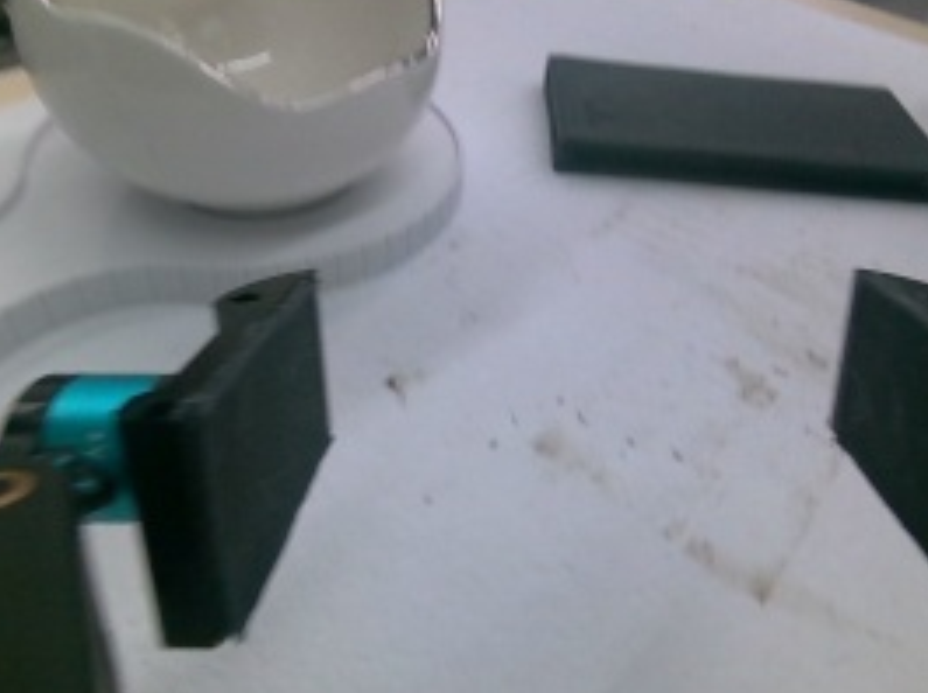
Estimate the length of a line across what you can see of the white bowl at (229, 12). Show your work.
True size: about 12.7 cm
Edges: (19, 50), (439, 50)
Size in pixels = 439 - 19 = 420 px
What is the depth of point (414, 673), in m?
0.164
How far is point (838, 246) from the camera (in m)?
0.331
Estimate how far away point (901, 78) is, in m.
0.493
